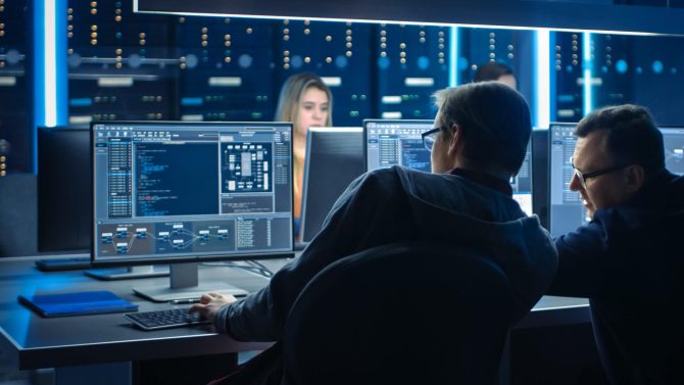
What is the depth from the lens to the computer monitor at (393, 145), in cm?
261.1
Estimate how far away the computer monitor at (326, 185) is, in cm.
269.9
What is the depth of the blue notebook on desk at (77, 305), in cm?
195.1
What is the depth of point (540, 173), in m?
2.912
